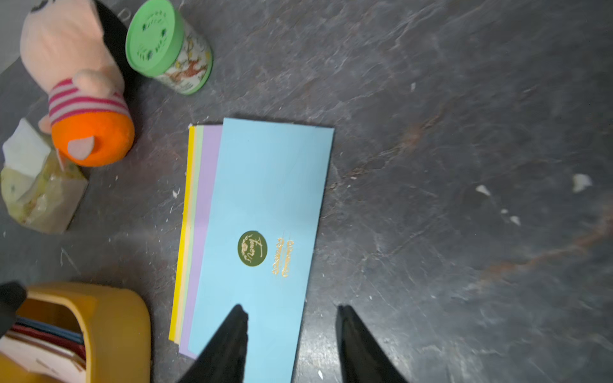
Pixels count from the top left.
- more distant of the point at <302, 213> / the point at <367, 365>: the point at <302, 213>
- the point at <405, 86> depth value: 169 mm
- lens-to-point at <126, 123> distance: 249 mm
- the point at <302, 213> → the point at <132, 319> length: 209 mm
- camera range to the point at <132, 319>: 224 mm
